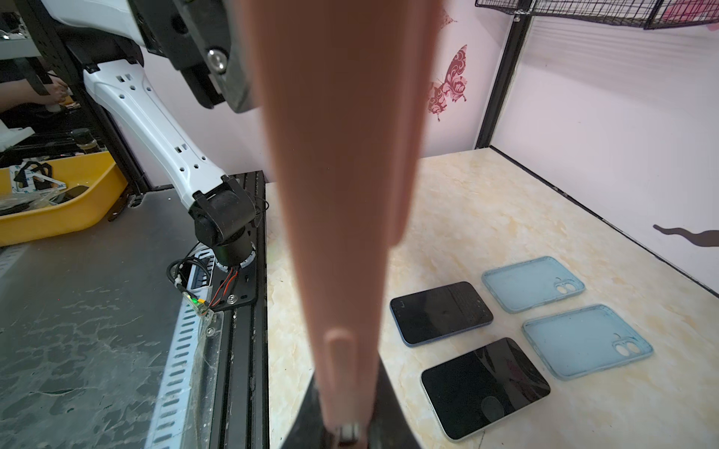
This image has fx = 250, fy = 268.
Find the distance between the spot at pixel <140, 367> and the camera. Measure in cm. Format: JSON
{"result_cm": 33.6}

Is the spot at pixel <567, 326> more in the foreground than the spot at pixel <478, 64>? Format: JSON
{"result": true}

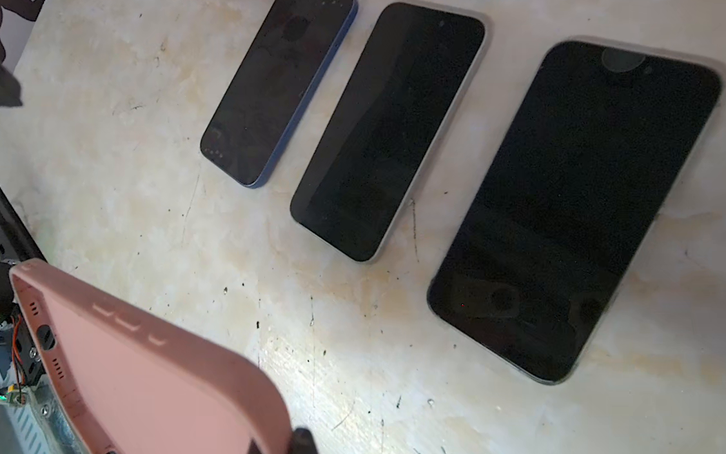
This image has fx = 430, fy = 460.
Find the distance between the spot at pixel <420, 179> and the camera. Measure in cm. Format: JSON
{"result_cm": 26.4}

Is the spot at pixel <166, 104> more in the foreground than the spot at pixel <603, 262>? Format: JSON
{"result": false}

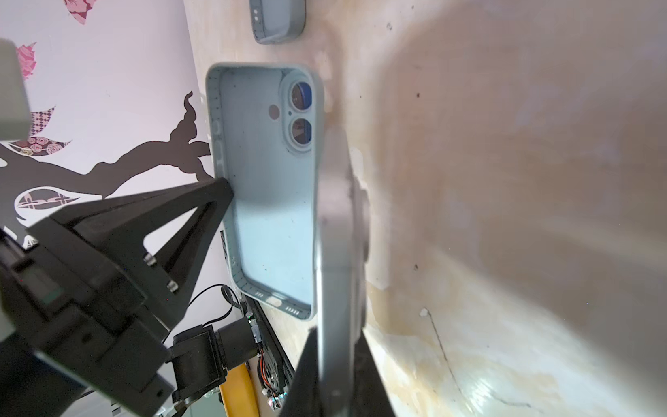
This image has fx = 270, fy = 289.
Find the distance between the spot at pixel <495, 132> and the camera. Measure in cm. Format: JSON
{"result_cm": 8.4}

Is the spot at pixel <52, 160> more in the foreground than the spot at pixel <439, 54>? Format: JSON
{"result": false}

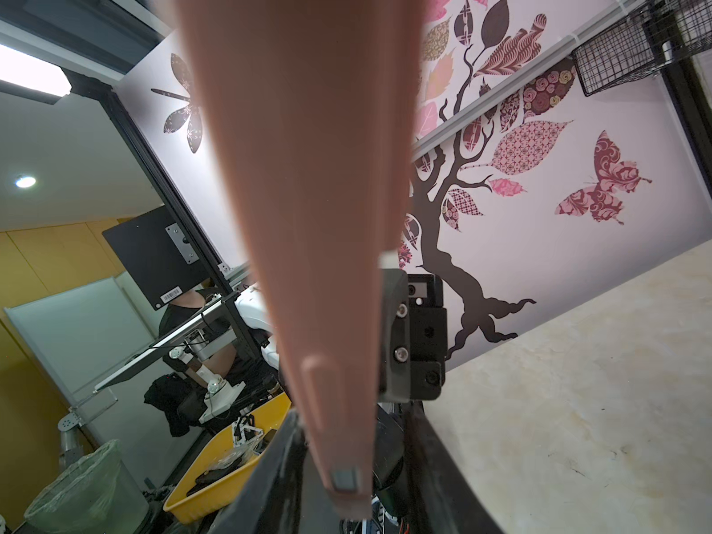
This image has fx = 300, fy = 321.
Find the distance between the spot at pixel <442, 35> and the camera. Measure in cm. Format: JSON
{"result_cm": 60.1}

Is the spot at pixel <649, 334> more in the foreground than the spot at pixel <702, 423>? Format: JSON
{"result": false}

